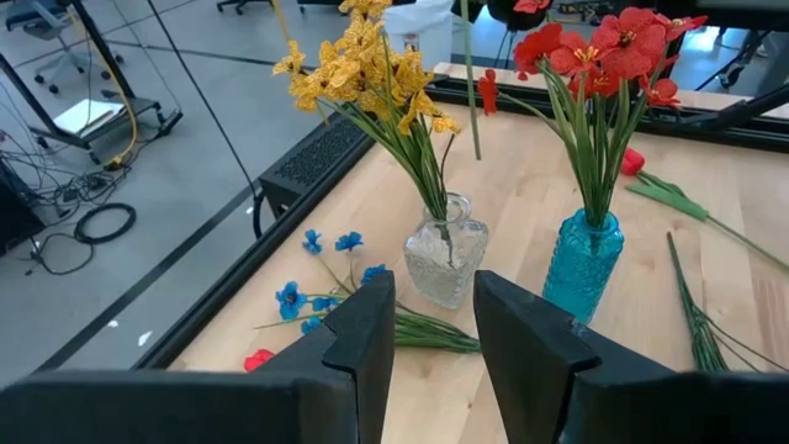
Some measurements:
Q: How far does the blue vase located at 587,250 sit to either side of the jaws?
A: Roughly 14.9 cm to the right for the blue vase located at 587,250.
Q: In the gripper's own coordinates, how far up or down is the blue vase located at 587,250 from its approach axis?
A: In the end effector's frame, the vertical correction needed to align with the blue vase located at 587,250 is 7.9 cm down.
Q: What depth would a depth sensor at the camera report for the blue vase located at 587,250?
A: Estimated at 33.6 cm.
